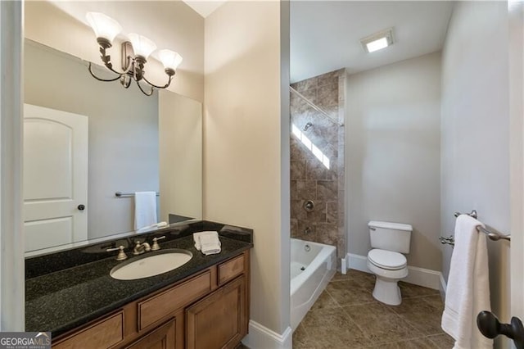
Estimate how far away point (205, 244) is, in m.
1.485
